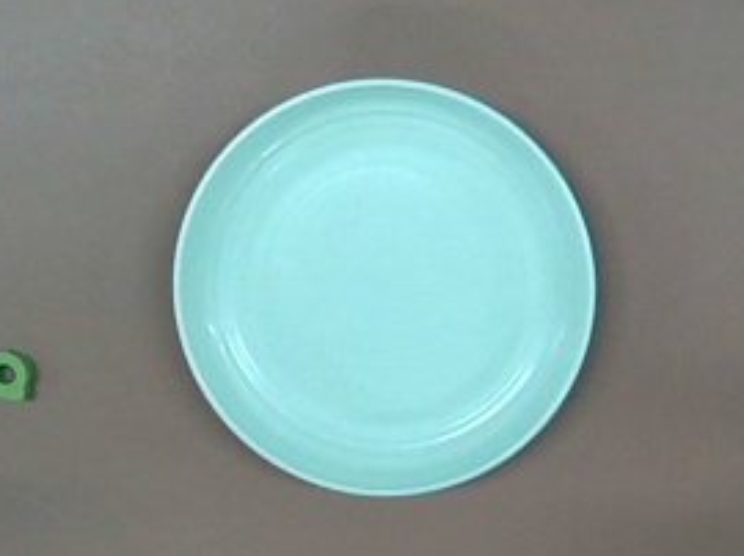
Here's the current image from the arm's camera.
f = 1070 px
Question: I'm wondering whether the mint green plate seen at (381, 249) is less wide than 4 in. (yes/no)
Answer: no

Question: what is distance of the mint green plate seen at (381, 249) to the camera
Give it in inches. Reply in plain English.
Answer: About 20.5 in.

